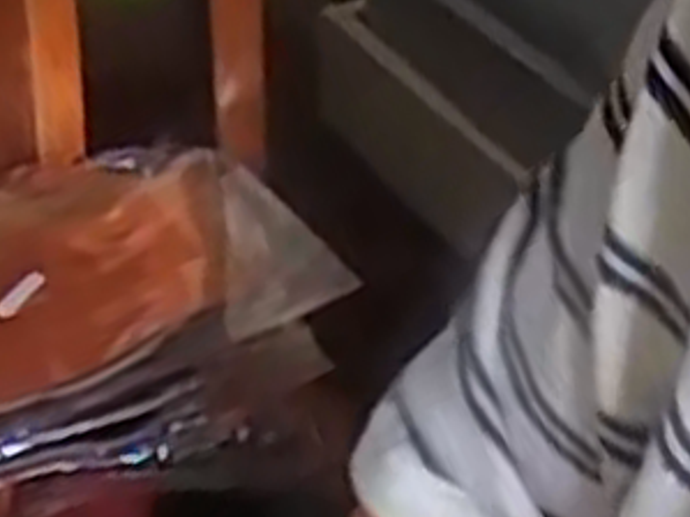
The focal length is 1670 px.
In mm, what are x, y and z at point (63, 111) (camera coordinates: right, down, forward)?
(-172, -89, 1013)

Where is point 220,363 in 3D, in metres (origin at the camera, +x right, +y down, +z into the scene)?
(-0.062, 0.053, 0.833)

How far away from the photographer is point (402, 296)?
0.847m

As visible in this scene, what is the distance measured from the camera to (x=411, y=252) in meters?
1.975

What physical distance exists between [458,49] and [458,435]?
1.651 meters

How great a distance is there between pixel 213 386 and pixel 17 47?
1.131 ft

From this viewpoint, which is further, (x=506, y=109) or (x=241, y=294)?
(x=506, y=109)

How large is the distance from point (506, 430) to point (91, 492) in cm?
45.4

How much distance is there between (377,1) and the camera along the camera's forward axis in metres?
1.908

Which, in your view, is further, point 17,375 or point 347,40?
point 347,40

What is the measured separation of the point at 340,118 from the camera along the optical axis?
1.920 meters

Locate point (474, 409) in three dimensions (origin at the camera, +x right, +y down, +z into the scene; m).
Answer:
(0.030, 0.035, 0.392)

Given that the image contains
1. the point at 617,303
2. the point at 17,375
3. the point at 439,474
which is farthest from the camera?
the point at 17,375

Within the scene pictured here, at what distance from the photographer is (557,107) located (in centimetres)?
212.6

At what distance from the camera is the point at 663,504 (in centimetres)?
31.1

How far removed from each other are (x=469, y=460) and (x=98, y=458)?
1.455 feet

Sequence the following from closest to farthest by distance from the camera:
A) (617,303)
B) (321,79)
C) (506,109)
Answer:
(617,303), (321,79), (506,109)

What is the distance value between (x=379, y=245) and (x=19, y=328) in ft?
3.709

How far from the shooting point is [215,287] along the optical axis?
872 millimetres

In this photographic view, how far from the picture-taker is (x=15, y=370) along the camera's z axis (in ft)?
2.747

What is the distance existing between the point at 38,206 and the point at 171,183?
0.259 feet

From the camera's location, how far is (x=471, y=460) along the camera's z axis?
0.394 metres
